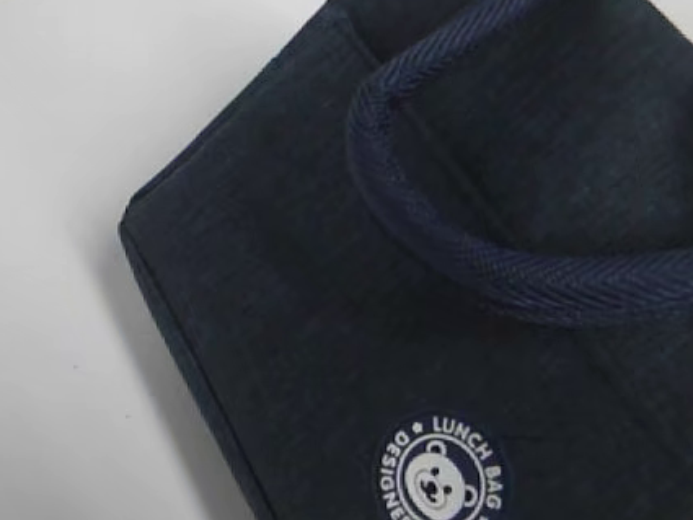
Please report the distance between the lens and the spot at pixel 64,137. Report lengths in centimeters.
29.3 cm.
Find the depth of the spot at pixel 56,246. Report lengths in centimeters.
27.2 cm.
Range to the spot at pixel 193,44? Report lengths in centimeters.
32.0 cm.
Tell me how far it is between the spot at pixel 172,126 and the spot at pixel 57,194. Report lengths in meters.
0.048 m.
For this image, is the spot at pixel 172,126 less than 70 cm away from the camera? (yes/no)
Yes.
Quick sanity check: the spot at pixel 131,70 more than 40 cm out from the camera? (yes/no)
No.
